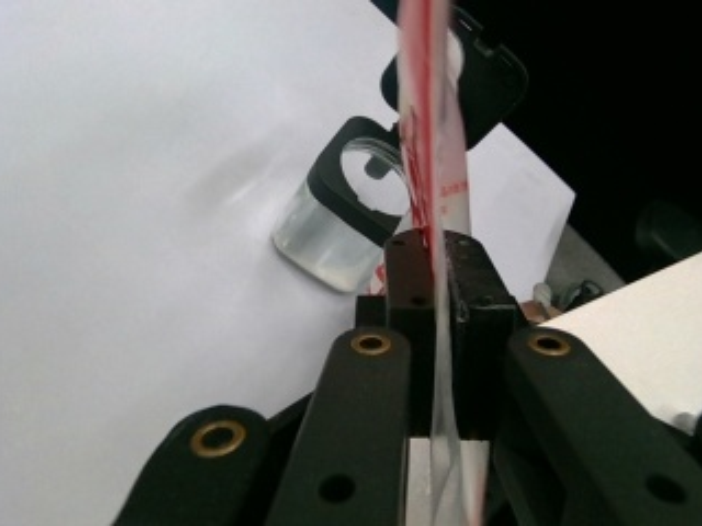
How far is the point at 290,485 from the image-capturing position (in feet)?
0.164

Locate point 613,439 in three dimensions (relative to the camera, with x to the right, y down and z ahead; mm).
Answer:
(30, 20, 53)

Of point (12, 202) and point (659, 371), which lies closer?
point (659, 371)

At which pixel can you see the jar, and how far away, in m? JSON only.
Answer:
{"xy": [341, 220], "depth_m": 0.278}

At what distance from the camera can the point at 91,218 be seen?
0.910ft

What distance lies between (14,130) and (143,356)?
15.0 centimetres

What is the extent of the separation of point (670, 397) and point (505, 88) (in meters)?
0.193

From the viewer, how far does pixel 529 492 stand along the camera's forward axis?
67 mm

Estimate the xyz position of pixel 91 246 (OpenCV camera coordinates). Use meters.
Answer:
(-0.142, -0.009, 0.270)

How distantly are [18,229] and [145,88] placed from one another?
0.431 feet

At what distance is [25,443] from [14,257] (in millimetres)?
92

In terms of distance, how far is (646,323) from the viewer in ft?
0.447

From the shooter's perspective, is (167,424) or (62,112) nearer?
(167,424)

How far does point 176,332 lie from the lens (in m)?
0.270

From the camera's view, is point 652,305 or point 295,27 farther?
point 295,27

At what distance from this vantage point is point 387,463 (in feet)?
0.171

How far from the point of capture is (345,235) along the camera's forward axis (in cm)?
29.0

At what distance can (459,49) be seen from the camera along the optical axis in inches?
10.18

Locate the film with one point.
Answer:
(428, 132)
